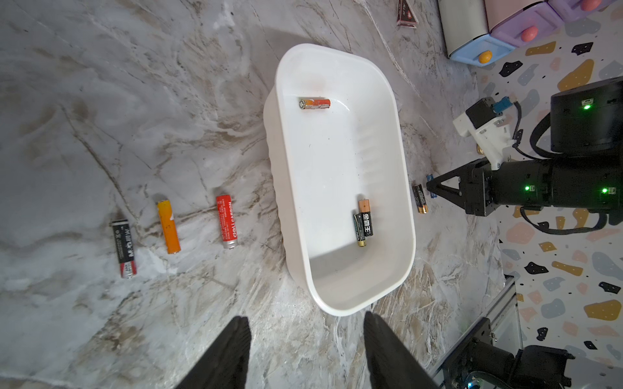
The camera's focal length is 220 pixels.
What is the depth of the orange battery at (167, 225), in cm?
17.9
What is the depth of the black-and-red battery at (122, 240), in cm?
16.3
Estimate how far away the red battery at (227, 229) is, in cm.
20.0
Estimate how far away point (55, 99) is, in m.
0.161
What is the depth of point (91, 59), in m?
0.173
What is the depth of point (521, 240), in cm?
61.1
